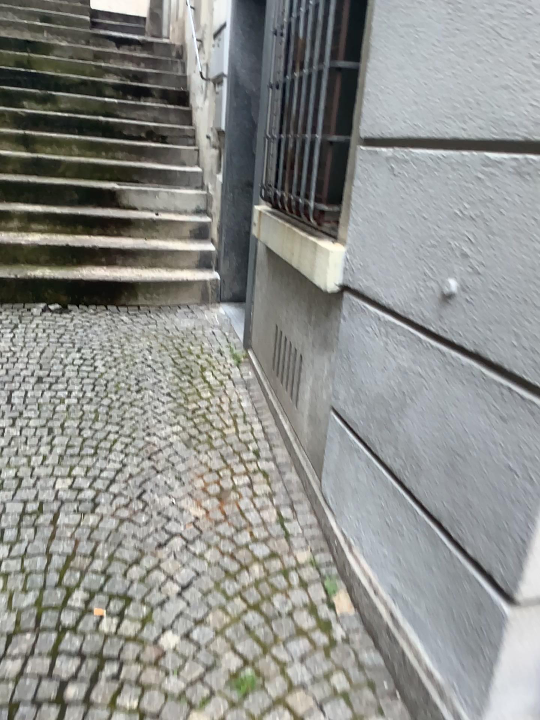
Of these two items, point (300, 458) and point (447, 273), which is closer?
point (447, 273)

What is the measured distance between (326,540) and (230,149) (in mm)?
3058

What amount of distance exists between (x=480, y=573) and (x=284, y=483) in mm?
1064

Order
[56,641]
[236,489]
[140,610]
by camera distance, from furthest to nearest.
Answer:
[236,489] → [140,610] → [56,641]

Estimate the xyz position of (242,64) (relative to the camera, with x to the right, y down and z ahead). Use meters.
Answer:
(-0.18, -1.89, 3.93)

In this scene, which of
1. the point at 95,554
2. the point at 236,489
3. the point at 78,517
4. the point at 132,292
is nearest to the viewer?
the point at 95,554

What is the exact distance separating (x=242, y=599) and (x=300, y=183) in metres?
1.39

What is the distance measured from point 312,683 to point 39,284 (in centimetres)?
324

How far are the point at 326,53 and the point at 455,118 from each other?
2.24 ft

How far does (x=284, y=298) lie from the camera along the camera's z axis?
8.26 feet

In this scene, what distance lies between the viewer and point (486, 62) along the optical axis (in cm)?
116

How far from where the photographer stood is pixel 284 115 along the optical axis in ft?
7.61

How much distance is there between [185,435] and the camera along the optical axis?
2.48 metres

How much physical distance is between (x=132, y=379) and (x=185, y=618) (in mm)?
1496

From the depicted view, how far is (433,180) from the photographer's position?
4.38 feet

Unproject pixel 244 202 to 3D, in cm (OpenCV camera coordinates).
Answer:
(-16, -101, 404)

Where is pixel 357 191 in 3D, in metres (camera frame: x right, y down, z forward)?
(0.25, -0.45, 1.67)

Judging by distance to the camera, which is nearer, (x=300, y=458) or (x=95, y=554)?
(x=95, y=554)

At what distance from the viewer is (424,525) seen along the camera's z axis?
138cm

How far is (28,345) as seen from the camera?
3.17m

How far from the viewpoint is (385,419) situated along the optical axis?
1564 millimetres

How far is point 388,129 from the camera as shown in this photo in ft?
4.94
